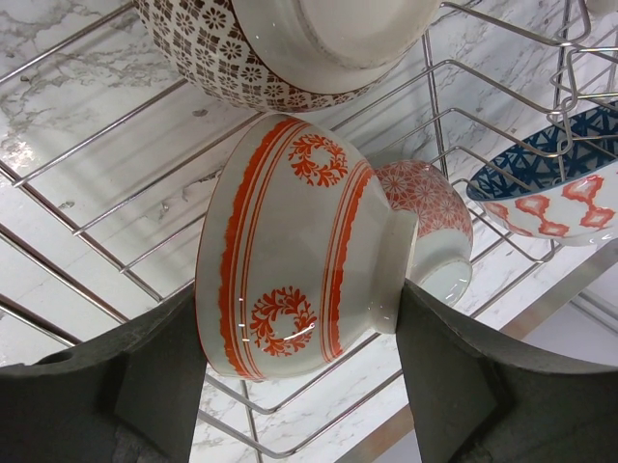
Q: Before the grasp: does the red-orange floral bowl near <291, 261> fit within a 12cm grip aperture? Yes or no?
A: yes
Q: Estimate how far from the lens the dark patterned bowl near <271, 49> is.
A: It's roughly 10.3cm from the lens.
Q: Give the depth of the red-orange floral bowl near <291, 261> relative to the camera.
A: I'd say 11.3cm.
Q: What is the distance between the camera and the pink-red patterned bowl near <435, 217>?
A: 21.0cm, roughly.
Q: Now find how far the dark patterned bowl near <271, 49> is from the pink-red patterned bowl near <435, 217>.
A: I'd say 14.0cm.
